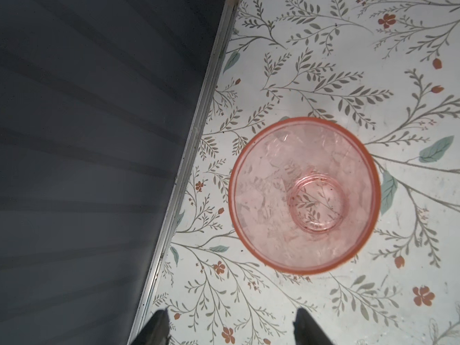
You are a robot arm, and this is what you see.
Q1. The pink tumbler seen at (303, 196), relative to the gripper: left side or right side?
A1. Right

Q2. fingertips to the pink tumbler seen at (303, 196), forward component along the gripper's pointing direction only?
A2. 171 mm

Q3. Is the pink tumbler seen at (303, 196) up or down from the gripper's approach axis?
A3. Down

